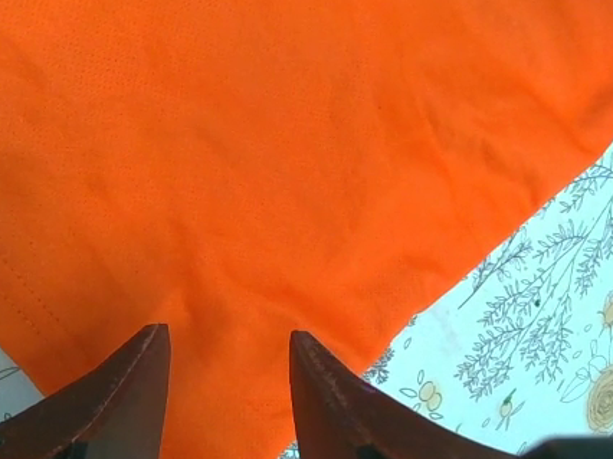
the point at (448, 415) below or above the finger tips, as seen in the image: below
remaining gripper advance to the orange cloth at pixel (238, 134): 3.0 inches
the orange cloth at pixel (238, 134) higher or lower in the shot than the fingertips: higher
